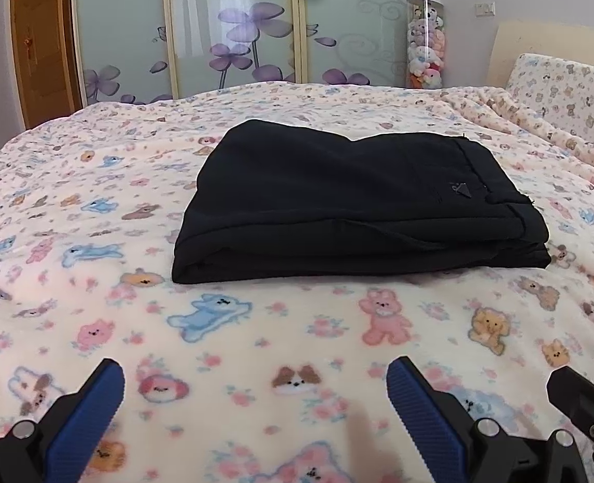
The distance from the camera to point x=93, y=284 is 18.5 cm.
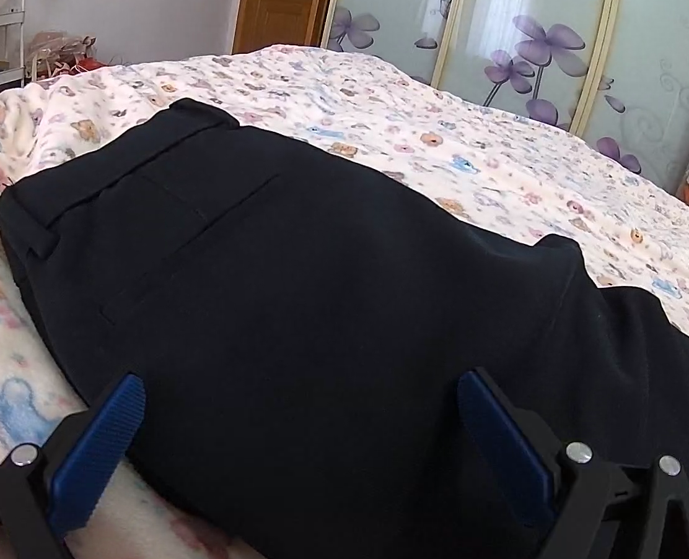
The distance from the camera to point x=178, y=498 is 9.0 cm.
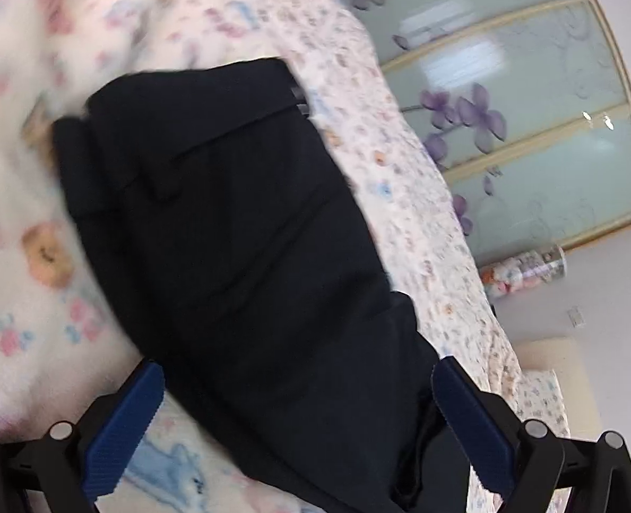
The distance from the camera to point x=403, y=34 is 167.6 cm.
